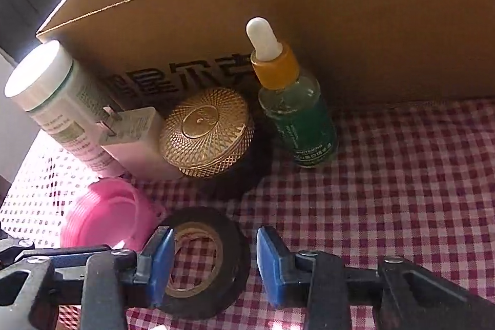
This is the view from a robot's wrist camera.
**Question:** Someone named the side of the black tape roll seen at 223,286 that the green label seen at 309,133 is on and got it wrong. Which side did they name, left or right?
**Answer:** left

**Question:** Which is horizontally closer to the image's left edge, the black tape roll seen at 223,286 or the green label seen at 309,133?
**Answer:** the black tape roll

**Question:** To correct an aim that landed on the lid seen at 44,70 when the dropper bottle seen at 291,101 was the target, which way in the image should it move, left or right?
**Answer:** right

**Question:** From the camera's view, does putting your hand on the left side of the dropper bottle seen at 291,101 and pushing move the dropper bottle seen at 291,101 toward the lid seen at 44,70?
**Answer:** no

